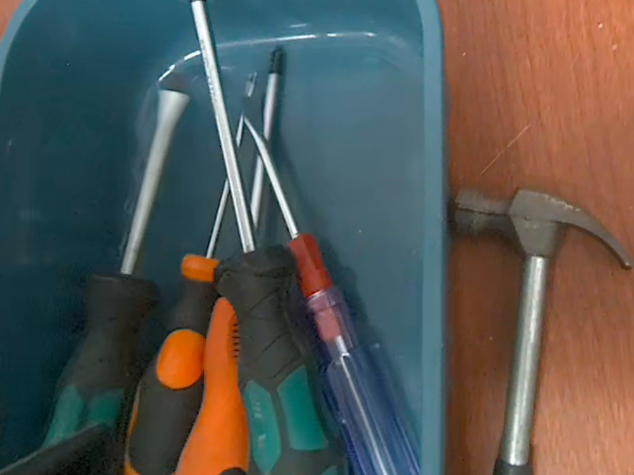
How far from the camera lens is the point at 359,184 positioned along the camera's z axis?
10.11 inches

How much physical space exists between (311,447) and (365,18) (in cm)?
15.1

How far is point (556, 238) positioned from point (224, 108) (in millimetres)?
138

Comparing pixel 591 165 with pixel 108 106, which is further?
pixel 108 106

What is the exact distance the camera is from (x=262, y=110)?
0.277 metres

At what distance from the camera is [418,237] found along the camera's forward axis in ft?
0.801

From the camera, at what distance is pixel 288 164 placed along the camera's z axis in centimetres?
27.1

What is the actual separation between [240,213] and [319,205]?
0.031 metres

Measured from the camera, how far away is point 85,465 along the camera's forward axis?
8.51 inches

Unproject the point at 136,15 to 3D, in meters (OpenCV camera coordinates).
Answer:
(-0.069, -0.084, 0.272)

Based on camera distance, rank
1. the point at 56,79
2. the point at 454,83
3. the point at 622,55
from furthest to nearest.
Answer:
the point at 56,79 → the point at 454,83 → the point at 622,55

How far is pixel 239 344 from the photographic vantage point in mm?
239

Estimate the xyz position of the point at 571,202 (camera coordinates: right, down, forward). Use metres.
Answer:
(0.094, -0.012, 0.222)

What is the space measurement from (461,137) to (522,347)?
0.079 meters

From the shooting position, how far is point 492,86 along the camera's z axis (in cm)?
24.0

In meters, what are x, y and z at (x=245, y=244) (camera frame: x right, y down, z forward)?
(-0.025, 0.001, 0.265)

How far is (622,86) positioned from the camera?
0.218 m

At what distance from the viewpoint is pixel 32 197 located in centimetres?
26.5

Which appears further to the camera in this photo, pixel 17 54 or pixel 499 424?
pixel 17 54

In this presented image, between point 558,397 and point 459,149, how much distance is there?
0.093 m

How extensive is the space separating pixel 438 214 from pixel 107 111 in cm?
16.9

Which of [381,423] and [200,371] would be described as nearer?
[381,423]

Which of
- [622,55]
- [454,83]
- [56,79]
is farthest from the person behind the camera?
[56,79]
